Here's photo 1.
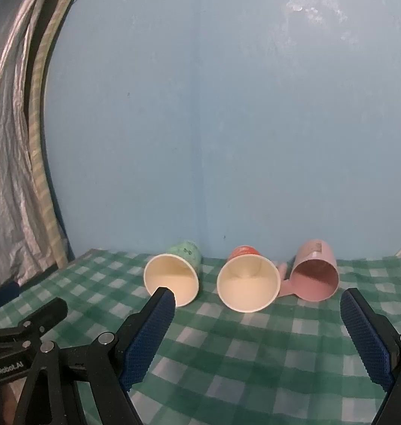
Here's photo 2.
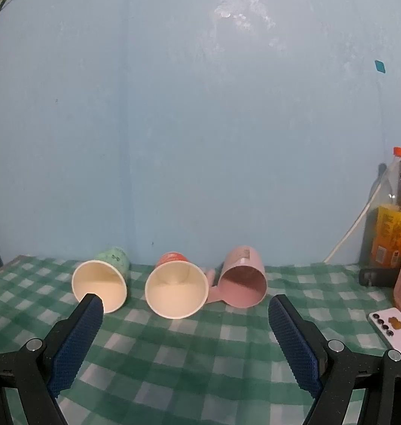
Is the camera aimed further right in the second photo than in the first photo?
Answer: yes
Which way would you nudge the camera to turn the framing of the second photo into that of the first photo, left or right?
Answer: left
